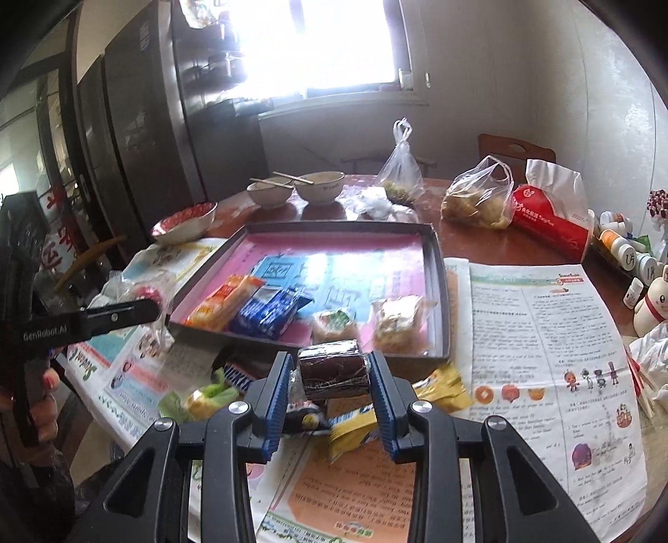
1. To be placed on the tray at pixel (436,292), does the yellow packet have to go down or up in the frame?
A. down
B. up
B. up
2. Compared to the tray at pixel (436,292), does the dark brown wrapped roll lie to the left or the right in this wrist-camera image?
A. right
B. left
B. left
3. Is the 0.07 meters finger gap wide enough to fit the dark brown wrapped roll?
A. No
B. Yes
B. Yes
4. The dark brown wrapped roll is fixed. To meet it, should the tray at pixel (436,292) go farther from the camera or closer to the camera? Pick one of those two.
A. closer
B. farther
A. closer
5. Which is it for the tray at pixel (436,292) to reach the yellow packet: farther from the camera, or closer to it?
A. closer
B. farther
A. closer
